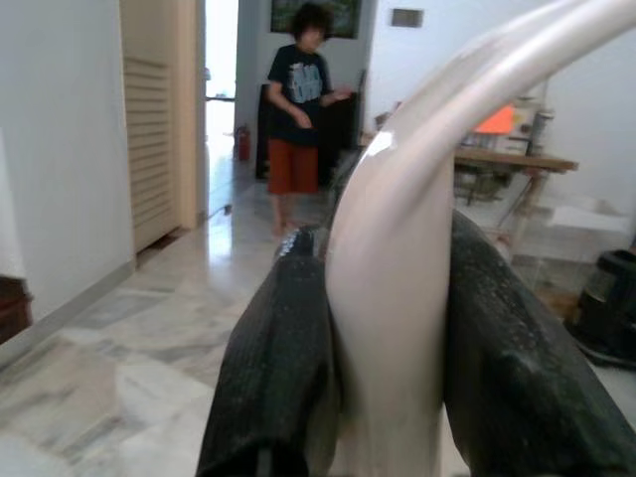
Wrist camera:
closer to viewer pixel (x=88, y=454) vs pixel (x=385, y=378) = Pixel (x=385, y=378).
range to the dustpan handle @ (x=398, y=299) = 0.061 metres.
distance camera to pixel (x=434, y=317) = 0.064 metres.
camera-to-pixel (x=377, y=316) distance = 0.063 metres.
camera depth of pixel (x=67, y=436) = 0.947 metres.
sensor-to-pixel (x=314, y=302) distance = 0.066 metres.
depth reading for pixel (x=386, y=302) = 0.061 metres.
